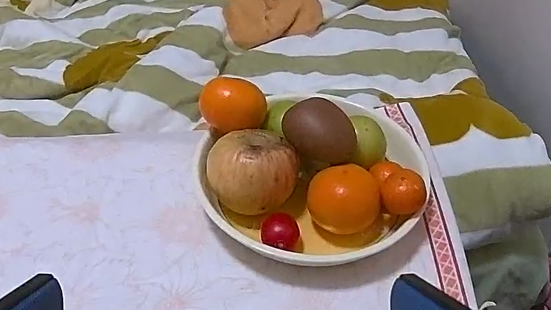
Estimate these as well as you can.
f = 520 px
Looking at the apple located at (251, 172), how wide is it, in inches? Around 3 in across.
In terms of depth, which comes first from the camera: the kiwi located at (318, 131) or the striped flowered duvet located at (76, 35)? Pretty sure it's the kiwi.
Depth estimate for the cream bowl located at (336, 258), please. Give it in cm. The cream bowl located at (336, 258) sits about 35 cm away.
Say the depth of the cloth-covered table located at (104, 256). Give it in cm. Depth: 40 cm.
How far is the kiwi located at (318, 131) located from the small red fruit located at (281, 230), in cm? It comes to 8 cm.
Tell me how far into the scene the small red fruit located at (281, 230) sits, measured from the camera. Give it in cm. Depth: 38 cm.
